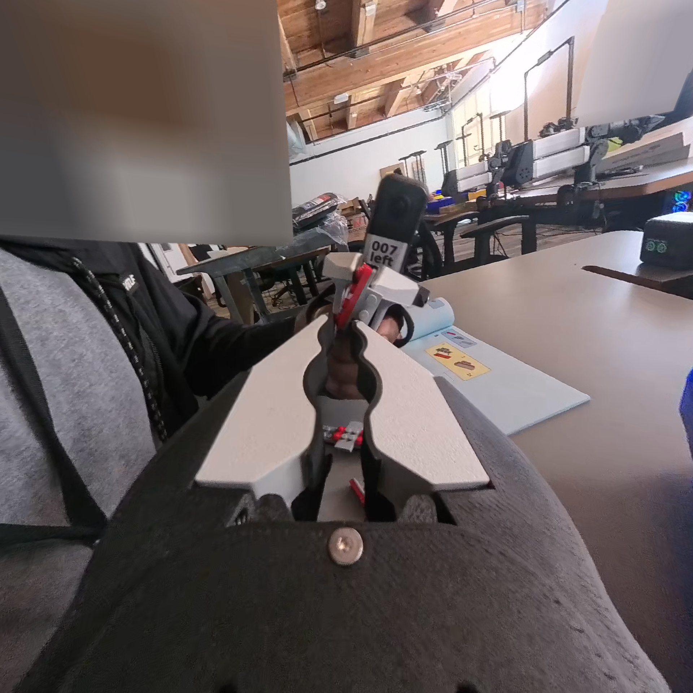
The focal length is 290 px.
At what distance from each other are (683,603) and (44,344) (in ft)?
1.245

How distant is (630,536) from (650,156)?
1.657m

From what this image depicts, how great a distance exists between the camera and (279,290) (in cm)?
417.9

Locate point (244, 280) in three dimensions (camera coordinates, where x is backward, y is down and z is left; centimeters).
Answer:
(-258.9, -58.3, 90.5)

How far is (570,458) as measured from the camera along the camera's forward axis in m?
0.198

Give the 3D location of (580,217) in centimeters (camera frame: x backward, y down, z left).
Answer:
(-109.3, -48.4, -87.8)

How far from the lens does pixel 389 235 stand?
0.271 metres

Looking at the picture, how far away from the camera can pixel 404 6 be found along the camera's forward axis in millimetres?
3958

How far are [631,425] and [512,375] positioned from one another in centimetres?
9.3

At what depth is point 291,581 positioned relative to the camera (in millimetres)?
46

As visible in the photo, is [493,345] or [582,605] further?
[493,345]

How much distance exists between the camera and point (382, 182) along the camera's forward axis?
25.2 cm

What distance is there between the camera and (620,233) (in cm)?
56.6

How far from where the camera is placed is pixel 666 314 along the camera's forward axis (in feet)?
1.011

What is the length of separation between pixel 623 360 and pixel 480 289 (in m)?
0.269

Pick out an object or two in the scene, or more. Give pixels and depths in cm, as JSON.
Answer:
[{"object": "open instruction booklet", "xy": [506, 386], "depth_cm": 27.5}, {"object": "black box", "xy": [667, 247], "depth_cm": 38.5}, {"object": "red plate", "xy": [350, 300], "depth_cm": 13.5}]

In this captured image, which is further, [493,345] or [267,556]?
[493,345]

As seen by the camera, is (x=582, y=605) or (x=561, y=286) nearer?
(x=582, y=605)
